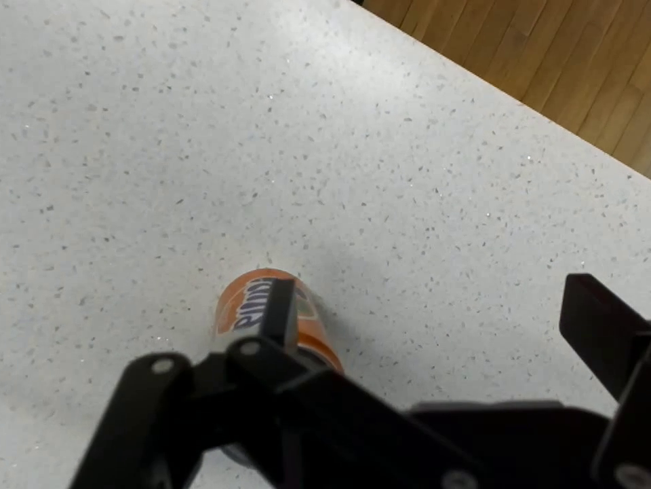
Input: How far is the can at (239, 299) from me, looking through this camera? (in metres)
Output: 0.248 m
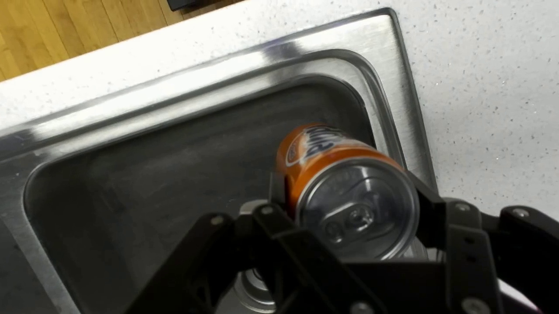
Input: How far is point (0, 231) from me, looking through this camera? (in metres)
Output: 0.321 m
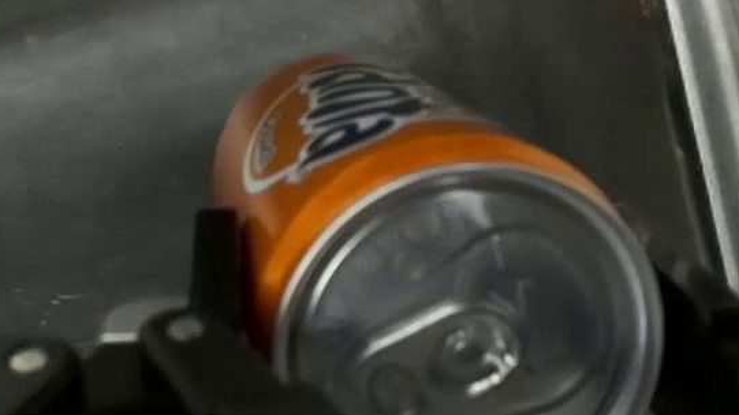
Input: How far is point (268, 171) from me, looking through this camera? (in metres)
Output: 0.167 m
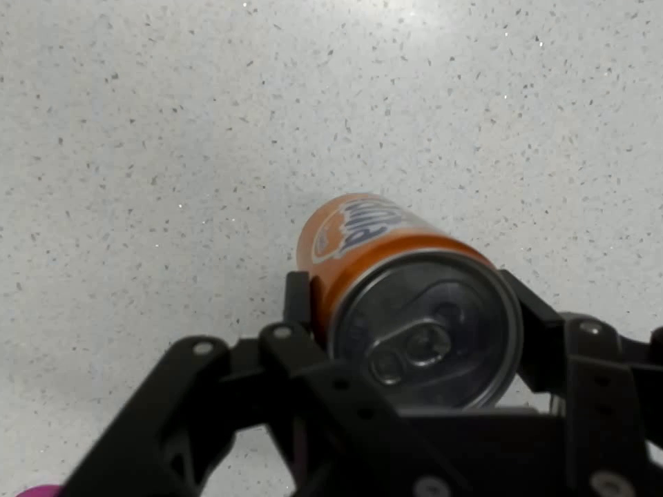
Input: How far is the orange can at (412, 297) from me, looking through this camera? (in metres)
Output: 0.143 m
